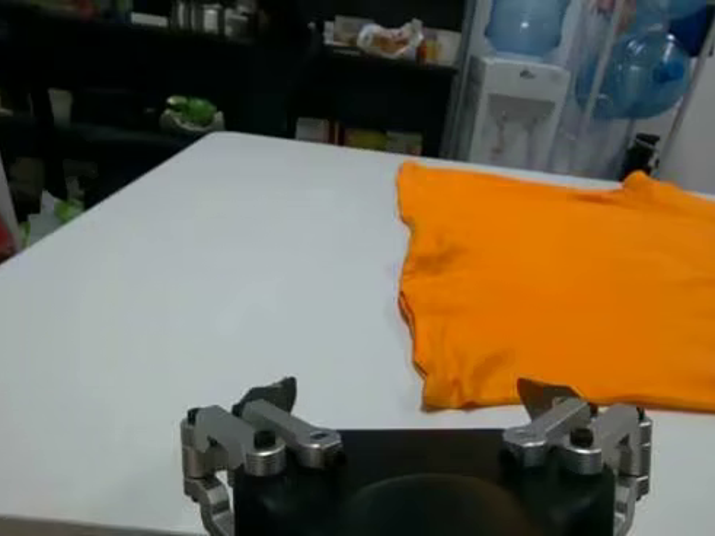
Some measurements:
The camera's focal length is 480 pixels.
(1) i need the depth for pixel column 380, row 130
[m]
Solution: 1.954 meters
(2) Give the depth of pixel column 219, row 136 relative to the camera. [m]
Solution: 0.686 meters
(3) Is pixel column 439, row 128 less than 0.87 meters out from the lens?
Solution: no
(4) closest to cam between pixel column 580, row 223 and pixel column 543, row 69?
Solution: pixel column 580, row 223
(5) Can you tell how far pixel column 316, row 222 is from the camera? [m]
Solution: 0.456 meters
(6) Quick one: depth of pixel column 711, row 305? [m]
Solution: 0.372 meters
